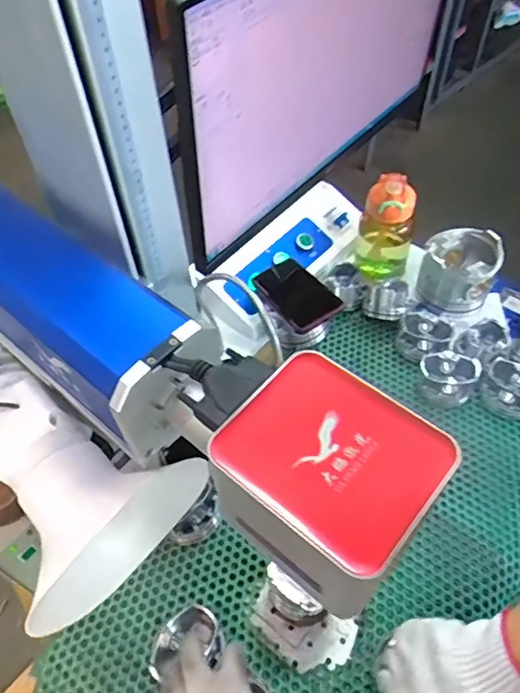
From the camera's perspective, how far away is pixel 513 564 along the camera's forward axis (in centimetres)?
64.1

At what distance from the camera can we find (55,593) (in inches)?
18.25

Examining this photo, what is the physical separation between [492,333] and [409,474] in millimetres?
597

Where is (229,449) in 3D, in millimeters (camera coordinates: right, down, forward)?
(-17, 58, 314)

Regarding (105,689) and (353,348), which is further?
(353,348)

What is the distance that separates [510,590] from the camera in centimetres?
62.5

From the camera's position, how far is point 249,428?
32.6 centimetres

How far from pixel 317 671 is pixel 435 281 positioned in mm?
580

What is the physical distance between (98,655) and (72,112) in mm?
532

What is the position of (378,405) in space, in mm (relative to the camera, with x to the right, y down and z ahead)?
(72, 36, 335)

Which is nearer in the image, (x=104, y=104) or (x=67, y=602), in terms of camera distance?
(x=104, y=104)

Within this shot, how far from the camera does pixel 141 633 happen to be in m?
0.599

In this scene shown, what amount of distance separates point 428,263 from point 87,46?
61.5 centimetres

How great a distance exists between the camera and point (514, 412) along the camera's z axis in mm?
747

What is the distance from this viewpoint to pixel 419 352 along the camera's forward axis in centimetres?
81.0

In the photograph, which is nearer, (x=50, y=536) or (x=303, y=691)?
(x=50, y=536)

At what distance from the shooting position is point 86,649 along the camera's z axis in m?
0.593

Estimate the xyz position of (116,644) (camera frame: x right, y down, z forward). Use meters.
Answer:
(-0.153, 0.318, 0.593)

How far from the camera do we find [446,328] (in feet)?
2.609

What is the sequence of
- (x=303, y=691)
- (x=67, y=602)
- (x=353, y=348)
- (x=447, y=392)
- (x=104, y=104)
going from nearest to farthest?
(x=104, y=104) → (x=67, y=602) → (x=303, y=691) → (x=447, y=392) → (x=353, y=348)

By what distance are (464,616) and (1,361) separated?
0.552 meters

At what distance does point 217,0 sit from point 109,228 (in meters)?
0.207

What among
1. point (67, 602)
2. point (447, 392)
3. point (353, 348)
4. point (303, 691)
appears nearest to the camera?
point (67, 602)
